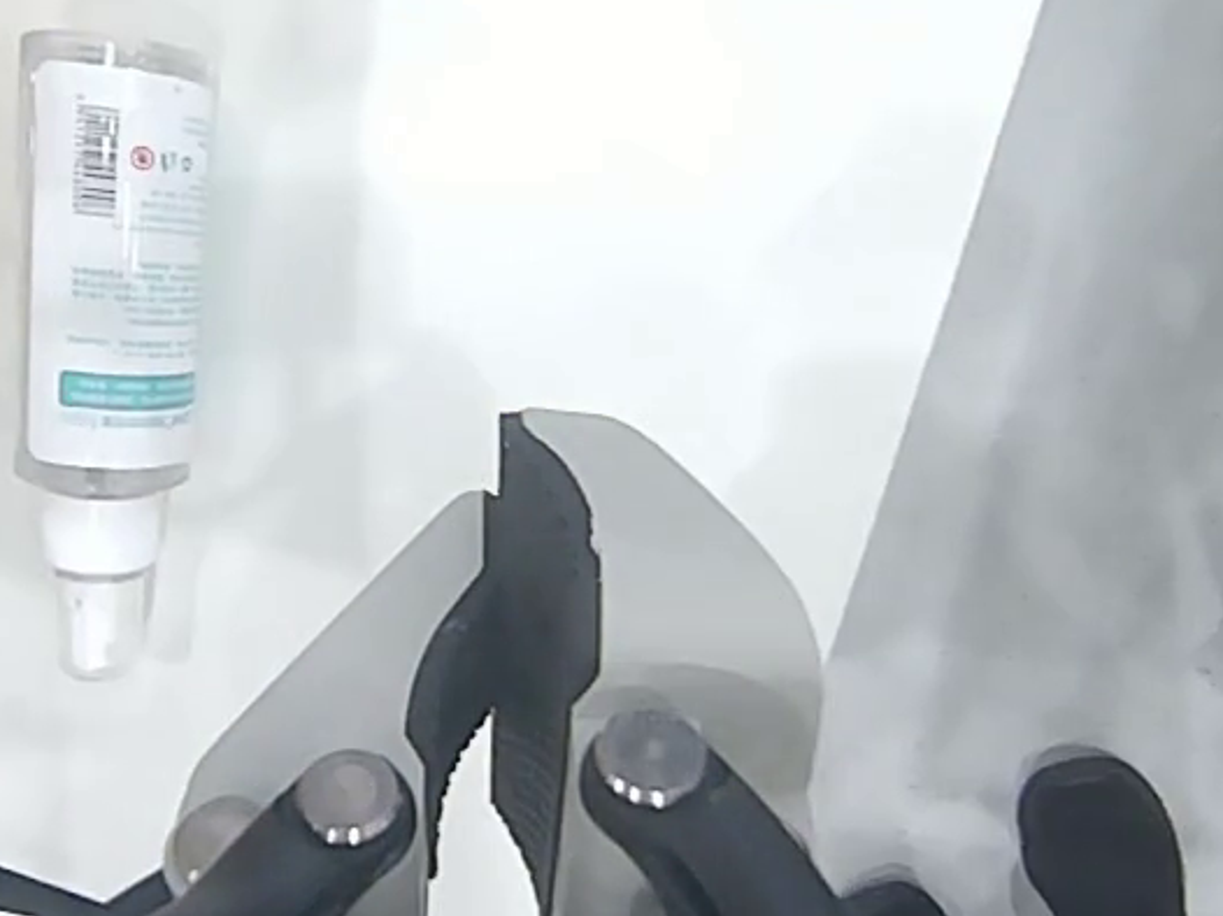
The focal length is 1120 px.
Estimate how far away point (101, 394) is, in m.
0.239
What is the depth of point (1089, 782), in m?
0.844
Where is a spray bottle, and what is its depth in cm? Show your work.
Position in the image: (117, 270)
Opposite edges: (116, 675), (119, 40)
Size in the image = √((119 − 116)² + (675 − 40)²) = 635 px
Real size ≈ 14.1 cm
Depth = focal length × real size ÷ size in the image = 1120 × 14.1 ÷ 635 = 24.9 cm
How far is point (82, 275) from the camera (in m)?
0.232
